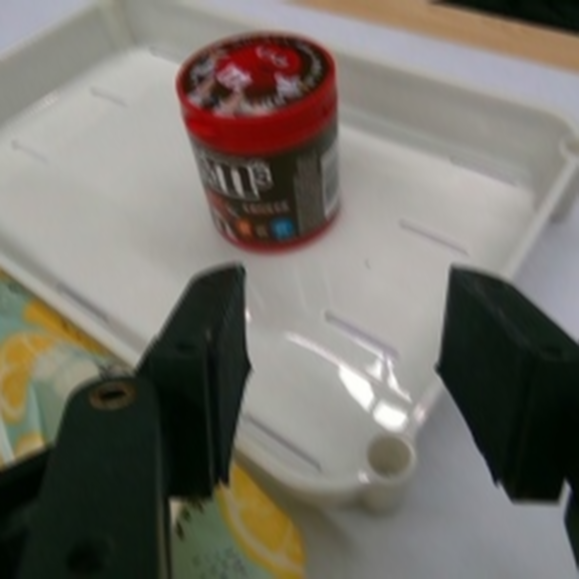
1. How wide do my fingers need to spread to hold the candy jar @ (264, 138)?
2.4 inches
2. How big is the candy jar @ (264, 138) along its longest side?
3.6 inches
